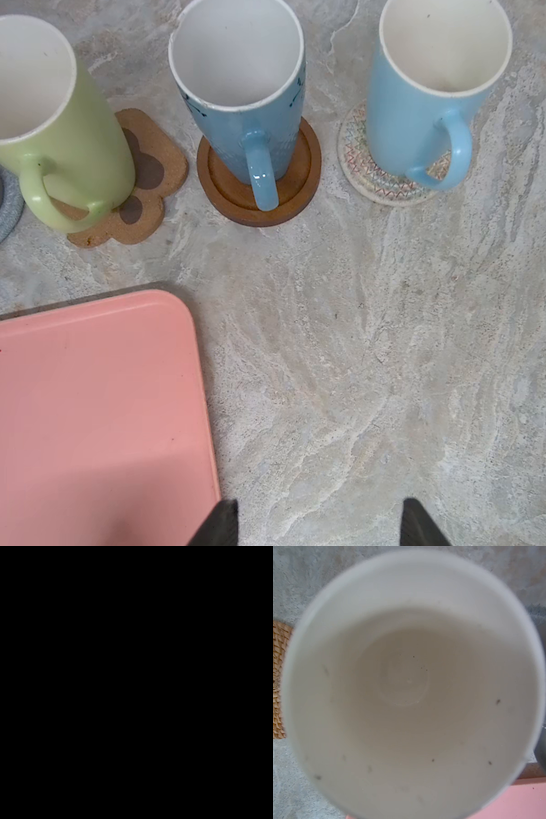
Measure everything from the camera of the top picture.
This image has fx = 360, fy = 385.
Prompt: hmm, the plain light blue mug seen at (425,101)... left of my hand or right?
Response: right

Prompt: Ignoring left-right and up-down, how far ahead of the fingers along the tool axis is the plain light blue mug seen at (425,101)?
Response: 188 millimetres

